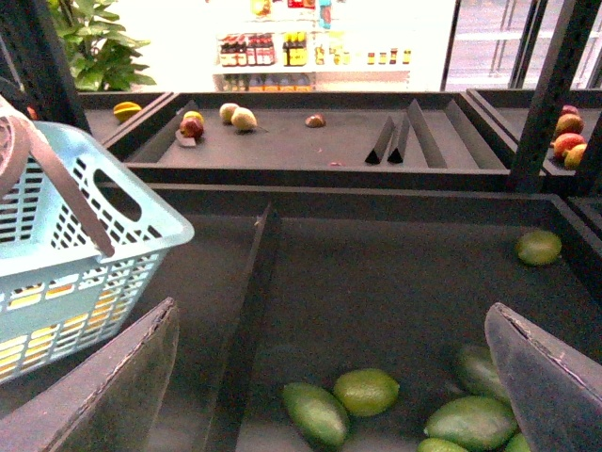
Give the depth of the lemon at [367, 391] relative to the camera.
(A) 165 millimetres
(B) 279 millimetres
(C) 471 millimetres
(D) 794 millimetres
C
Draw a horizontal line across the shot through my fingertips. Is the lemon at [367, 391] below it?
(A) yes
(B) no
A
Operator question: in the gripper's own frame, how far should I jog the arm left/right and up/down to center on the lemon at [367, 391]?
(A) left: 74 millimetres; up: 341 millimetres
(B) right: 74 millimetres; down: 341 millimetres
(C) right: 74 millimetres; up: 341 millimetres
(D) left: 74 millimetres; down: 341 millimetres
B
